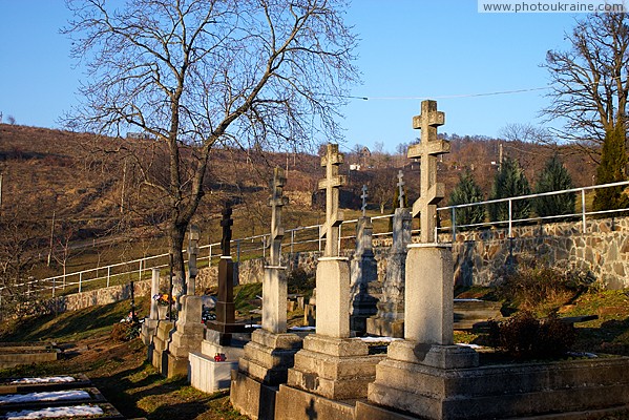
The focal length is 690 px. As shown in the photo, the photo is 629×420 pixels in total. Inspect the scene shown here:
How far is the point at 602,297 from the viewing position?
597 inches

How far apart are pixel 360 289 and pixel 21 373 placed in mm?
8311

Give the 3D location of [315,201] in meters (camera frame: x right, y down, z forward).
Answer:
(0.08, -0.69, 53.87)

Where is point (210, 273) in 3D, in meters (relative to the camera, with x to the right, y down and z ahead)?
(-4.67, 2.85, 31.11)

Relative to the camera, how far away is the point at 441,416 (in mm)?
6093

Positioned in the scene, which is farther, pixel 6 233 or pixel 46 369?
pixel 6 233

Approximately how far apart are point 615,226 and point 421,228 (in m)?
11.2

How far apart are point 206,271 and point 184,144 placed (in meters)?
11.8

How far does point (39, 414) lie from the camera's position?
372 inches

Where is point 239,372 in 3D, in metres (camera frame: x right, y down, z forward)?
(-1.13, 2.46, 10.52)

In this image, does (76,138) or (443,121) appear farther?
(76,138)

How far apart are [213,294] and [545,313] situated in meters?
15.3

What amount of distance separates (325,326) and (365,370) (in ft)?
2.64

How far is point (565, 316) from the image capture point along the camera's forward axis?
13.9 meters

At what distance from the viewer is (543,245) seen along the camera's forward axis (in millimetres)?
17652

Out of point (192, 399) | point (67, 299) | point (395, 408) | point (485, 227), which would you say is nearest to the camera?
point (395, 408)

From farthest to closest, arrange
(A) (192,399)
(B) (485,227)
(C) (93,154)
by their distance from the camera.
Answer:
(B) (485,227) > (C) (93,154) > (A) (192,399)

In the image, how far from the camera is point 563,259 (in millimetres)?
16995

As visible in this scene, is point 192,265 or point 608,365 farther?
point 192,265

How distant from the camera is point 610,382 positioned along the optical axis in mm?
7283

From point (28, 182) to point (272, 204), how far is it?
199 feet

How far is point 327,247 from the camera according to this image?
29.0 ft

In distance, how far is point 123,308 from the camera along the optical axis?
2947cm
